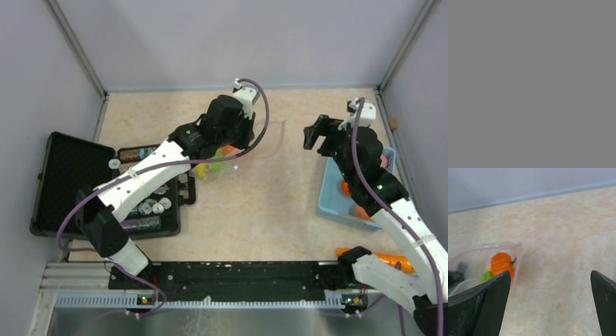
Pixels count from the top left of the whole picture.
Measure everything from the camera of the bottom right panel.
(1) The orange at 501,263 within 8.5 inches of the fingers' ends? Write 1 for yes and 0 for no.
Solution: 0
